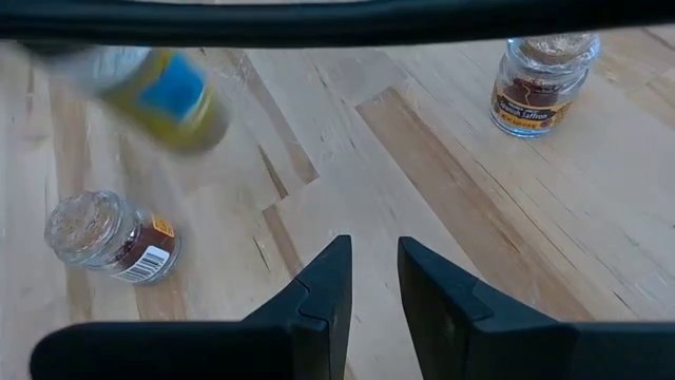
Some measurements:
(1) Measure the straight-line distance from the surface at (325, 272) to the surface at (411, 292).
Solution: Just about 1.0 inches.
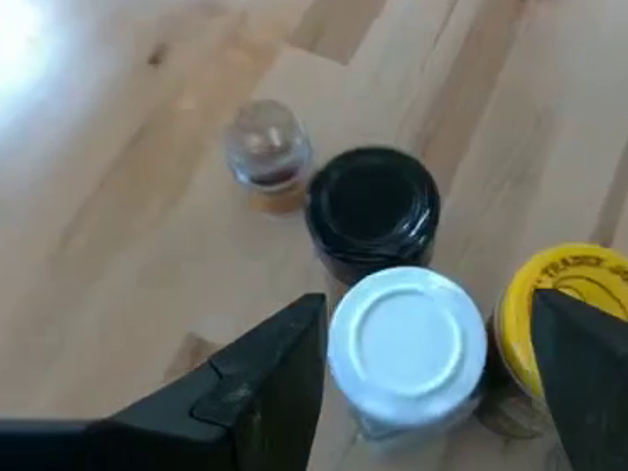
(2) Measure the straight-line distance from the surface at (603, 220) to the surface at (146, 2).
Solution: Just about 12.7 inches.
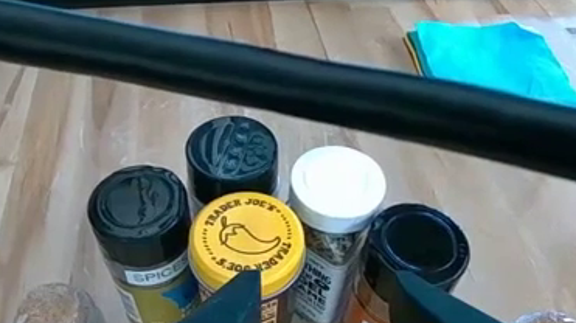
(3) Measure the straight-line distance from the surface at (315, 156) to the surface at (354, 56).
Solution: Just about 10.8 inches.
